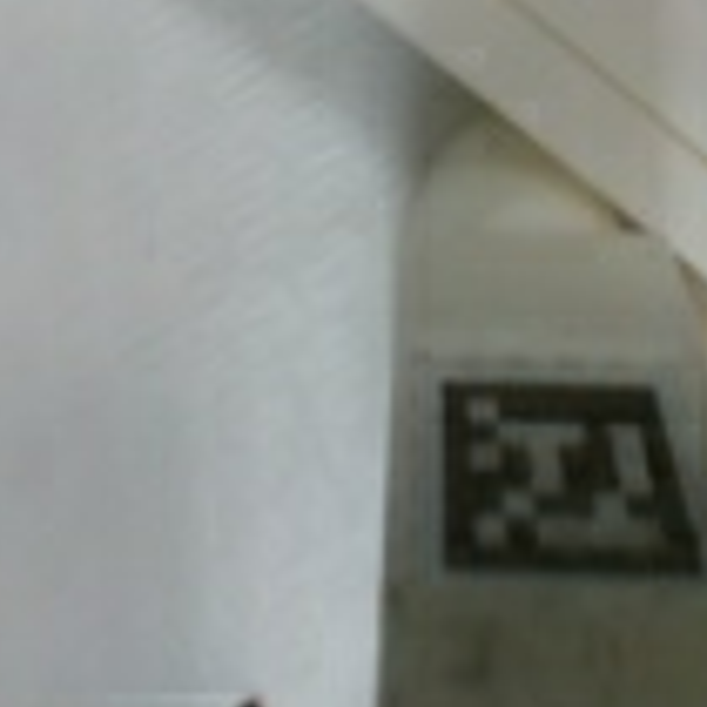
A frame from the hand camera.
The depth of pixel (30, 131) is 14.8 centimetres.
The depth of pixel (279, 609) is 16.1 centimetres.
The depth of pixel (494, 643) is 7.2 centimetres.
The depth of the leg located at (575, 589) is 7.6 centimetres.
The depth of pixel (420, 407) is 9.4 centimetres.
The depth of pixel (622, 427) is 9.1 centimetres.
